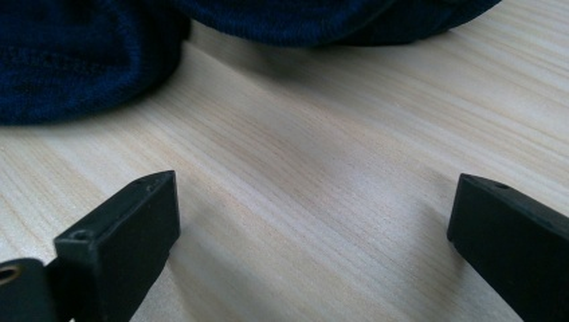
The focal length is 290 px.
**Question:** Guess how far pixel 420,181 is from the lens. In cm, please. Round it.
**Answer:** around 11 cm

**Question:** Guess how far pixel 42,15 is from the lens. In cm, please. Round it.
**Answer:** around 14 cm

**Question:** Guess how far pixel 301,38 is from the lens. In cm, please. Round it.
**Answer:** around 10 cm

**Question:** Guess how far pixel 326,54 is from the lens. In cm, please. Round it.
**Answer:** around 14 cm

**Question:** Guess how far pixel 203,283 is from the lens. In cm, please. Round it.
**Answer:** around 9 cm

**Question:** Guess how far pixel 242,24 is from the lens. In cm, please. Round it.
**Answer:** around 11 cm

